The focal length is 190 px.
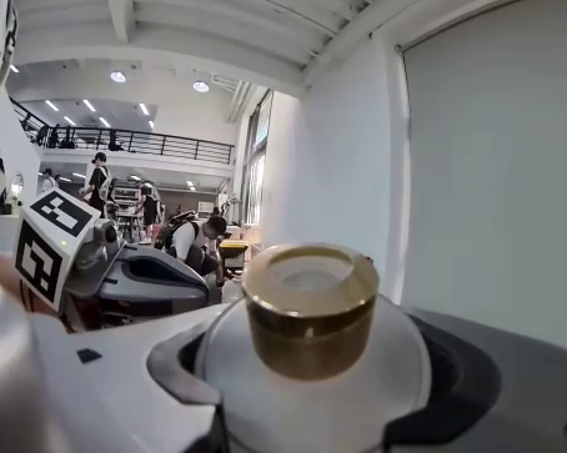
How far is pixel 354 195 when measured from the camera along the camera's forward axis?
124.8 cm

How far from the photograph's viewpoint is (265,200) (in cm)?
326.4

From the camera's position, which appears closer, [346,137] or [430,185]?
[430,185]

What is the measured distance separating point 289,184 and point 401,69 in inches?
67.08

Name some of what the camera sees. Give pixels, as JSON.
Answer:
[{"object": "gold cap", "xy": [310, 311]}]

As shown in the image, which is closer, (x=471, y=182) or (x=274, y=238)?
(x=471, y=182)

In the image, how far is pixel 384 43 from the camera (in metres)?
0.917

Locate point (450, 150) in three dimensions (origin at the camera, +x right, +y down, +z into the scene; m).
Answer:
(0.927, -0.424, 0.762)

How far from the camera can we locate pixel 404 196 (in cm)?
101.7

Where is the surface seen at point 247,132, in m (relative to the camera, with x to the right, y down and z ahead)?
(-1.338, -3.299, 6.300)

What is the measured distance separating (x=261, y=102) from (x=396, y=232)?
6.243m

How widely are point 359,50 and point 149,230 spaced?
6.047 metres

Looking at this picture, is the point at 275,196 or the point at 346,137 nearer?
the point at 346,137

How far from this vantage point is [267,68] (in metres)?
1.723

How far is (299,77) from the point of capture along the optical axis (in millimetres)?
1888

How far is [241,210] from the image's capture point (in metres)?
5.829

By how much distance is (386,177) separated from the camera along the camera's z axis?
3.230 ft

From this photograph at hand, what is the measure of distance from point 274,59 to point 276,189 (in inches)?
66.91
